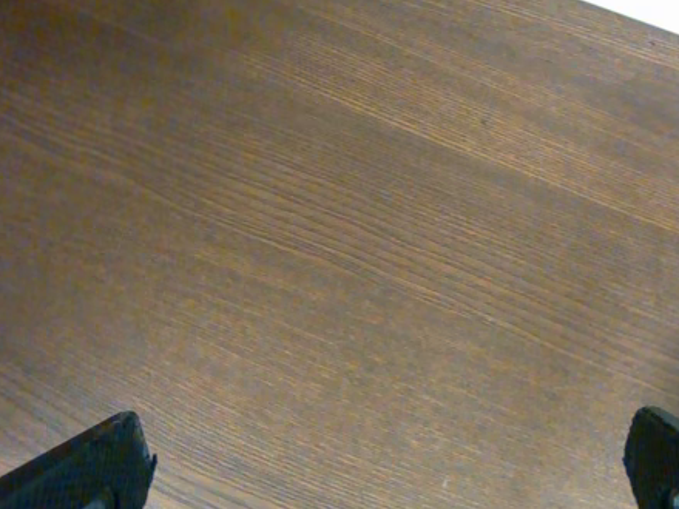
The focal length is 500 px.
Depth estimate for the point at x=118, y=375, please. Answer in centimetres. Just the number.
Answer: 32
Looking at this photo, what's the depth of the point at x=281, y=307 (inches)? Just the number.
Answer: 13
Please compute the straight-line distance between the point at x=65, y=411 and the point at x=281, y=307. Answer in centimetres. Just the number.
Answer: 14
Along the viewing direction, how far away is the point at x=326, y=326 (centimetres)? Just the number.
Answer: 32
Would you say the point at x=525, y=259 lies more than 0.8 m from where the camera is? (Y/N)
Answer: N
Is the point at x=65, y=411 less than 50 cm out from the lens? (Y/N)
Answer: Y
